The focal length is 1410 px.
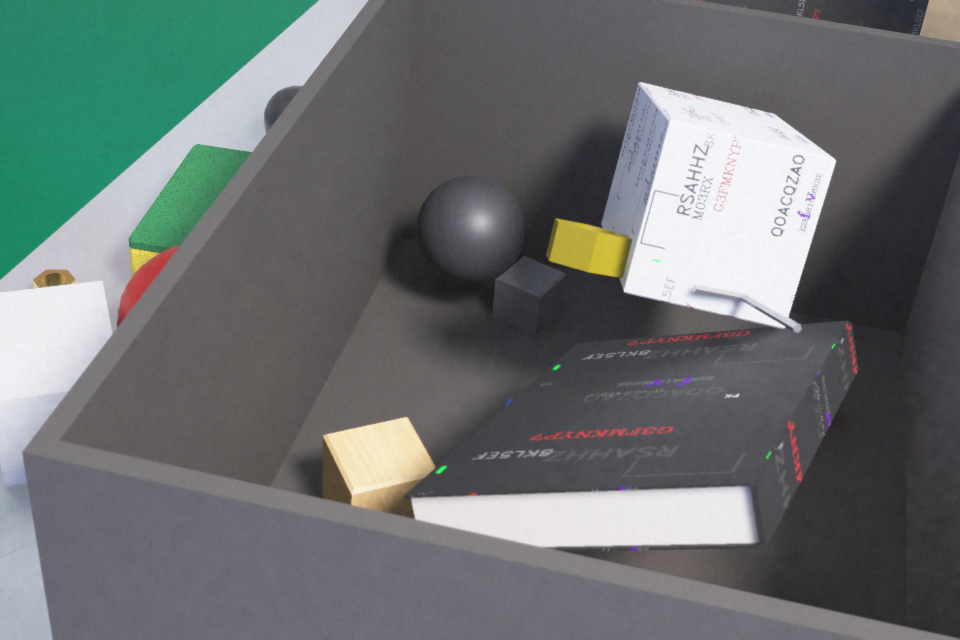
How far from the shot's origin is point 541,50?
0.728 metres

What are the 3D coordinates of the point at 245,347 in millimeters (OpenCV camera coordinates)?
(-94, 11, 566)

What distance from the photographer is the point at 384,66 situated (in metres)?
0.698

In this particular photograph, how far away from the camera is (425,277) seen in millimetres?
784

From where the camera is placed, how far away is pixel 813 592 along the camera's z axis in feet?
2.007

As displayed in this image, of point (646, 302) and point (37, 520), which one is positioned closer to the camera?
point (37, 520)

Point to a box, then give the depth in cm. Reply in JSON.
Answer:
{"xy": [715, 202], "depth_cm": 57.5}

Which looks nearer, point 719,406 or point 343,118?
point 719,406

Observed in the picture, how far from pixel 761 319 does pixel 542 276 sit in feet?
0.584

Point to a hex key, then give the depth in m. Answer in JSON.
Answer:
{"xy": [751, 303], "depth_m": 0.570}

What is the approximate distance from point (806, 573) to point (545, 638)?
0.255 m

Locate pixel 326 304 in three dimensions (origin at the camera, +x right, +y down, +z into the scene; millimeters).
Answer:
(-73, -7, 677)

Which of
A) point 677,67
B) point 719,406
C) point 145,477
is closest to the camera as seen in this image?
point 145,477

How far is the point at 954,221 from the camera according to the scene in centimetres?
68.1

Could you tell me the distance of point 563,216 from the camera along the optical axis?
2.563 ft

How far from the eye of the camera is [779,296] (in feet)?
1.923

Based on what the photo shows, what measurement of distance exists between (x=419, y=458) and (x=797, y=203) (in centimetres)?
19.1

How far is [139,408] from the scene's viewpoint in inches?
18.40

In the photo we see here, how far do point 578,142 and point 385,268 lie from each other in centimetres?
12.8
